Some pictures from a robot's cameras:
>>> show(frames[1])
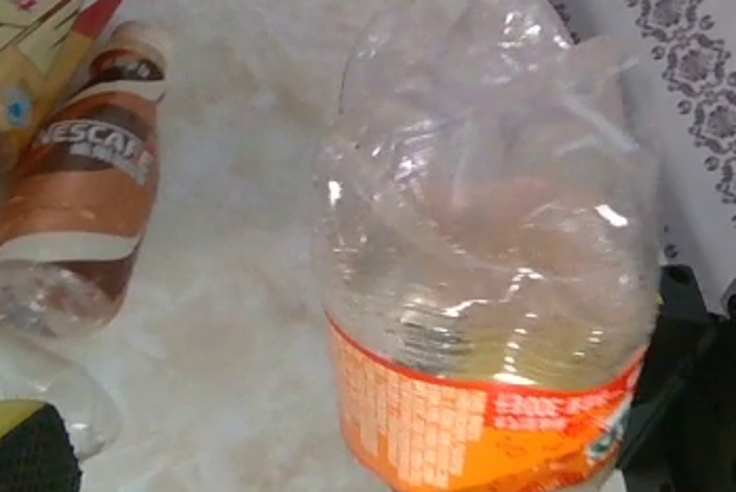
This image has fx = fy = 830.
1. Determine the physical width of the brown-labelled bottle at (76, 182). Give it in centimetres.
5.6cm
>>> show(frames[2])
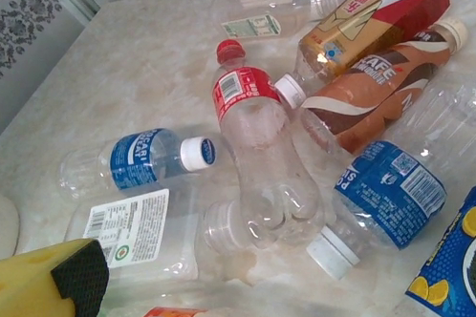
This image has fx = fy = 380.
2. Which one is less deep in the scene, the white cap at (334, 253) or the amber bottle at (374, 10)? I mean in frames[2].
the white cap
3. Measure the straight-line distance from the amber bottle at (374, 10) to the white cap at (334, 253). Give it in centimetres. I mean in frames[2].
20.6cm
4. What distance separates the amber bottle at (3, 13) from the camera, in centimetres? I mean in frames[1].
33.6cm
